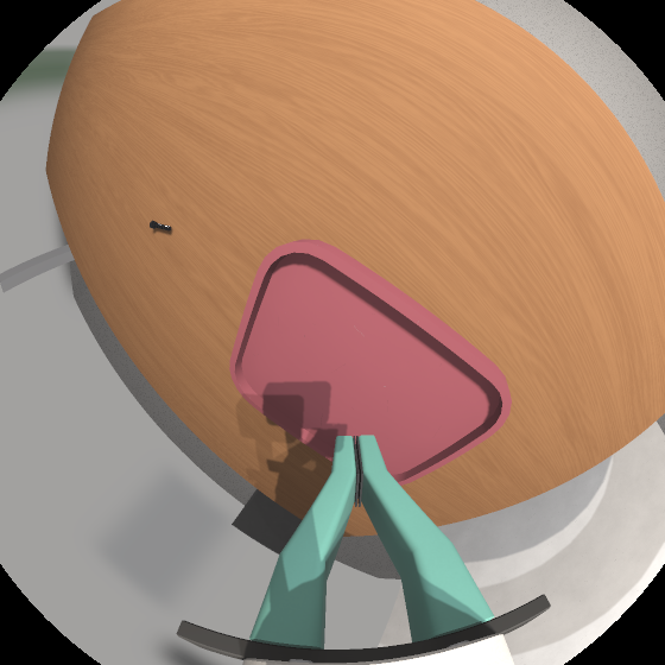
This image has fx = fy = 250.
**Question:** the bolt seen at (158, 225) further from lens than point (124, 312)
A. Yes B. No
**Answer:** B. No

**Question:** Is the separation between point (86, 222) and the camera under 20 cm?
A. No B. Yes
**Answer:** A. No

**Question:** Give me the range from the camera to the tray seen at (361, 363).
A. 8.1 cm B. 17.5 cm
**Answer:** B. 17.5 cm

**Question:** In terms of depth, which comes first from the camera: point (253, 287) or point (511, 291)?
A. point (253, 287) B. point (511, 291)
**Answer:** B. point (511, 291)

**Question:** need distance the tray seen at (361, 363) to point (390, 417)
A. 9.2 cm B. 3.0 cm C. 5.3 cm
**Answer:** C. 5.3 cm

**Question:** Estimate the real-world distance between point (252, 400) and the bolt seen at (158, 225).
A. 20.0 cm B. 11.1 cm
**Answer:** A. 20.0 cm

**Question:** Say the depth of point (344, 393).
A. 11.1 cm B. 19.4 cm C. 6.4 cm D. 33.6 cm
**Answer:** B. 19.4 cm

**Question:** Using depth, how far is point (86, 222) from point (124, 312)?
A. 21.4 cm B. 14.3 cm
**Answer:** A. 21.4 cm

